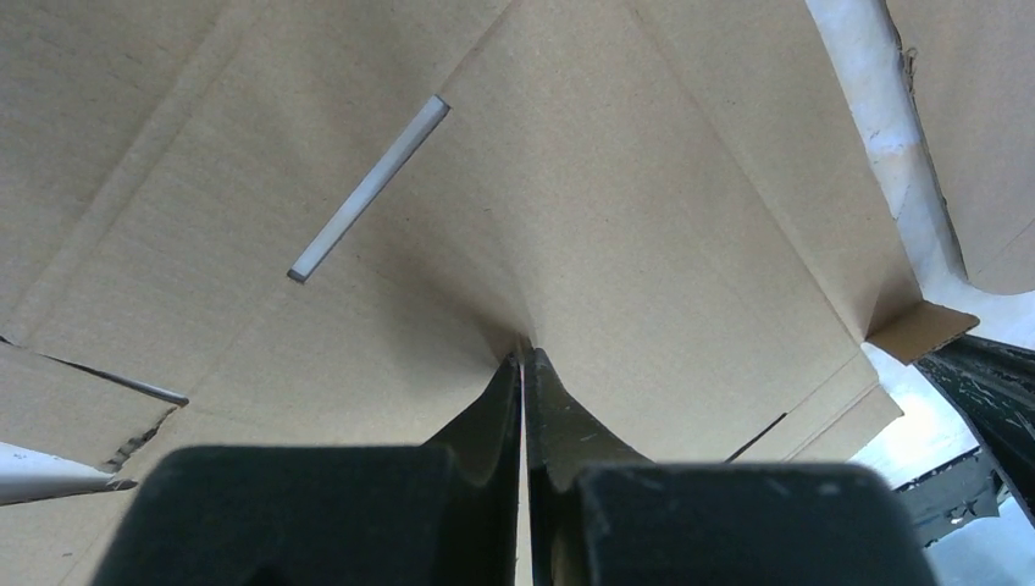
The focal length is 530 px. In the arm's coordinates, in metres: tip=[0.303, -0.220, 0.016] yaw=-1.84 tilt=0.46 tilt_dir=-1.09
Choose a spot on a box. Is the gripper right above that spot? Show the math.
Box: at (635, 206)
Going straight down, the gripper lands at: (523, 357)
Offset right in the image ≈ 0.030 m
Offset up in the image ≈ 0.042 m
Image right, in the arm's axes = (cos(yaw), sin(yaw)) = (cos(-1.84), sin(-1.84)) = (-0.266, -0.964)
Image up, in the arm's axes = (-sin(yaw), cos(yaw)) = (0.964, -0.266)
Move = offset right · image right + offset up · image up = 0.030 · (-0.266, -0.964) + 0.042 · (0.964, -0.266) = (0.033, -0.040) m
Target = tip + move = (0.303, -0.220) + (0.033, -0.040) = (0.336, -0.260) m
Length of the move = √(0.033² + (-0.040)²) = 0.052 m
Lined up (within 0.02 m)? 0.052 ≥ 0.02, so no
